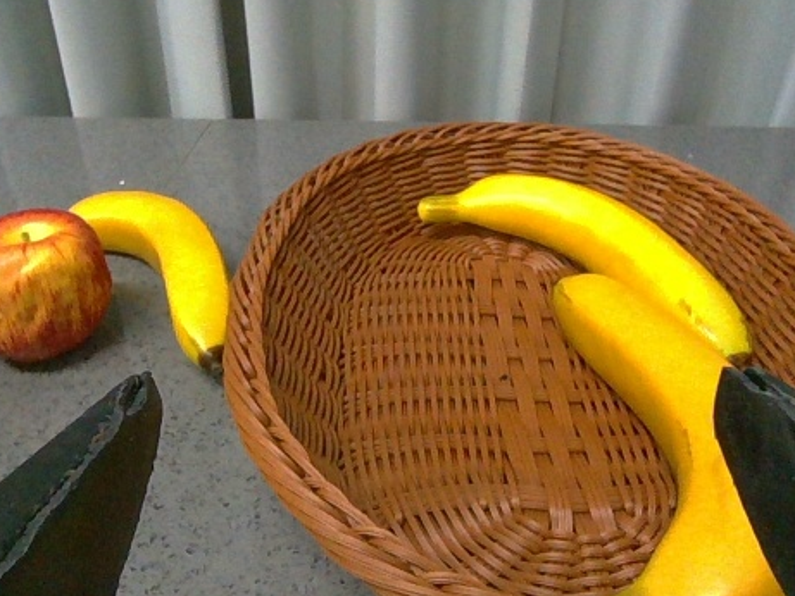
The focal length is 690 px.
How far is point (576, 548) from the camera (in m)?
0.245
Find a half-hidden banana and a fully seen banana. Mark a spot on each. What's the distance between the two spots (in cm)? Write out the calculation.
Half-hidden banana: at (671, 452), depth ≈ 25.7 cm
Fully seen banana: at (594, 235), depth ≈ 37.4 cm
Difference across the image ≈ 8.2 cm
Depth difference = 37.4 - 25.7 = 11.7 cm
Distance = √(difference across the image² + depth difference²) = √(8.2² + 11.7²) = 14.3 cm
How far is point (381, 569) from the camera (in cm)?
17.3
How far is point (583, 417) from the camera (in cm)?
29.7
